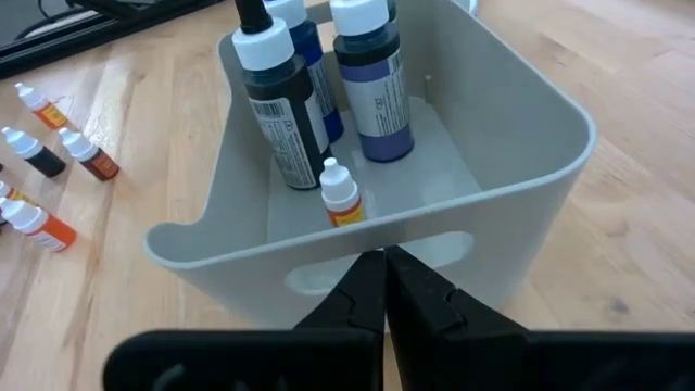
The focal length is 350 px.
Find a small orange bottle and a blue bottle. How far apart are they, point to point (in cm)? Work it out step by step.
Small orange bottle: pixel (29, 218), depth ≈ 22.9 cm
Blue bottle: pixel (307, 39), depth ≈ 21.3 cm
Difference in the image plane ≈ 21.6 cm
Depth difference = 22.9 − 21.3 = 1.6 cm
Distance = √(difference in the image plane² + depth difference²) = √(21.6² + 1.6²) = 21.7 cm
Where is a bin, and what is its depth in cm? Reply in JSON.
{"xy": [464, 200], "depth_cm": 9.6}
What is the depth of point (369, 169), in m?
0.235
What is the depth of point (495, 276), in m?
0.133
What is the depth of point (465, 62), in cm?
19.6
